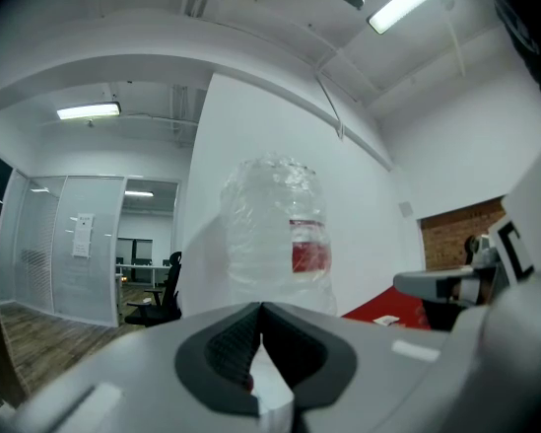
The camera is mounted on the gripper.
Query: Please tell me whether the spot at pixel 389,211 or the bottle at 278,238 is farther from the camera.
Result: the spot at pixel 389,211
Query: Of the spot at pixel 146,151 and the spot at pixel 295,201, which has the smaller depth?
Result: the spot at pixel 295,201
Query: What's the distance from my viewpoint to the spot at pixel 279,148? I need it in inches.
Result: 27.7 inches
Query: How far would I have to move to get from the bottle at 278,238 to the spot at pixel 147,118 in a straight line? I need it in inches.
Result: 102.9 inches
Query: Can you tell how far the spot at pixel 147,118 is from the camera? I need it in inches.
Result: 60.0 inches
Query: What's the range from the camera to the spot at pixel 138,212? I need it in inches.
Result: 149.5 inches
